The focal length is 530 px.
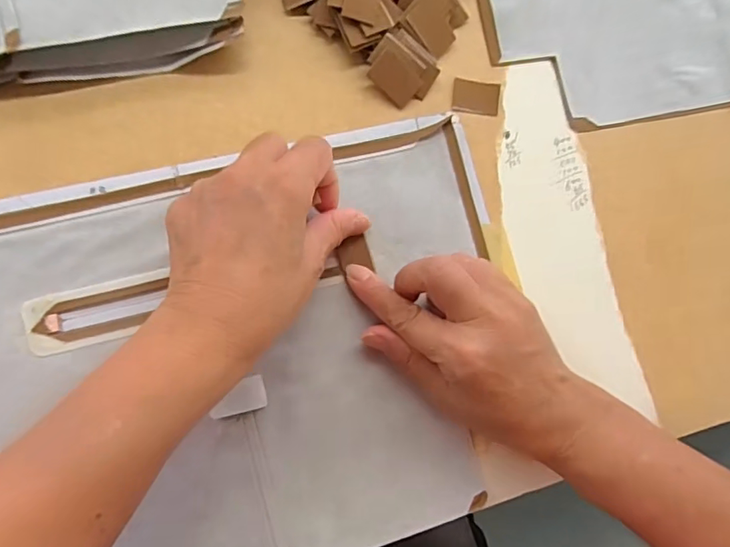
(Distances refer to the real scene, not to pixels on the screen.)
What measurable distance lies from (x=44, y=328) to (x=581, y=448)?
0.305 metres

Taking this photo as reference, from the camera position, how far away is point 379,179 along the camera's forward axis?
13.53 inches

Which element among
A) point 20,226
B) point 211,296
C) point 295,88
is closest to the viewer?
point 211,296

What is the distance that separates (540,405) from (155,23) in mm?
306

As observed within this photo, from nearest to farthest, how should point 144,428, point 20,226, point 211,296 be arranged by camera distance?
point 144,428 → point 211,296 → point 20,226

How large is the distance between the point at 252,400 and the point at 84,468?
0.113 meters

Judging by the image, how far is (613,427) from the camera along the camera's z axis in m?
0.298

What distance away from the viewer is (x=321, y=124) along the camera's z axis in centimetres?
34.5

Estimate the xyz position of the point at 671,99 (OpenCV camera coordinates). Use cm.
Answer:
(21.1, -11.9, 39.5)

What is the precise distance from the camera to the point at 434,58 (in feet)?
1.171

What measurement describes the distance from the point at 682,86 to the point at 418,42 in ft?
0.636

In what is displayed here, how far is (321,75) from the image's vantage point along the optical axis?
1.133 ft

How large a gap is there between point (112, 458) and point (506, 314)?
205 millimetres

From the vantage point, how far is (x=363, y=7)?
13.31 inches

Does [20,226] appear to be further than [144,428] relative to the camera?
Yes

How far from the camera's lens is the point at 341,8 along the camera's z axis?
333 mm

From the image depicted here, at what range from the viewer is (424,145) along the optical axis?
35.0 centimetres

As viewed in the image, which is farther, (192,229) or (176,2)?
(176,2)

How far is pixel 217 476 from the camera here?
289 mm

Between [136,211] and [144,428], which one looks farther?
[136,211]

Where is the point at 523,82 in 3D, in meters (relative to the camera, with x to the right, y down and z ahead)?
(0.104, -0.126, 0.372)

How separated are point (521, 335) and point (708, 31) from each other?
0.288 metres

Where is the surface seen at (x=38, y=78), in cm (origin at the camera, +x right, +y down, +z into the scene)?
(-18.8, -11.1, 29.8)
